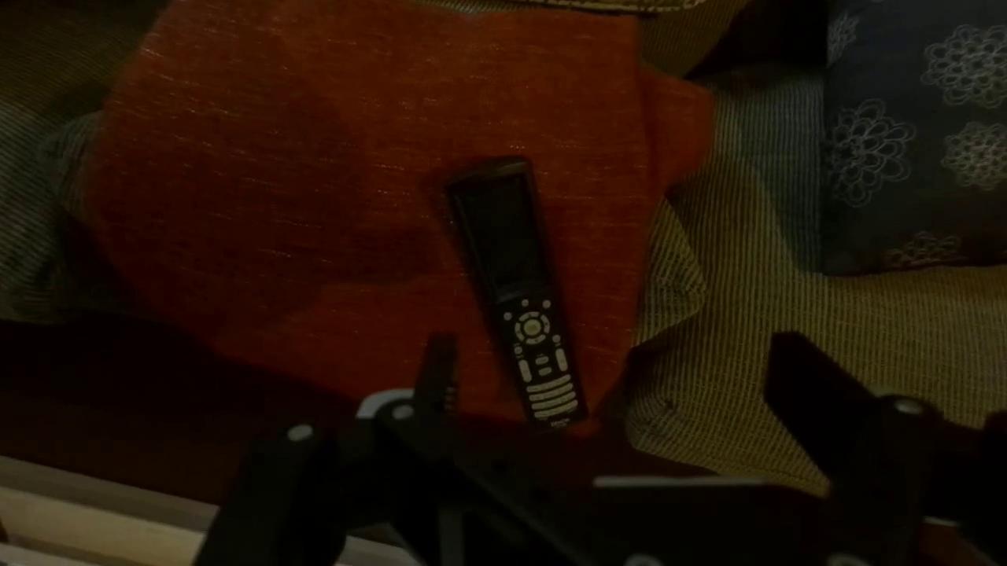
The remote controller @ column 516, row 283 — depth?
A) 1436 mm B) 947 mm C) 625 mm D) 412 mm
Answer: D
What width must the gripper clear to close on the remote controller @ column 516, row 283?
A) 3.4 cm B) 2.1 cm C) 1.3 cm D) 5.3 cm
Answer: D
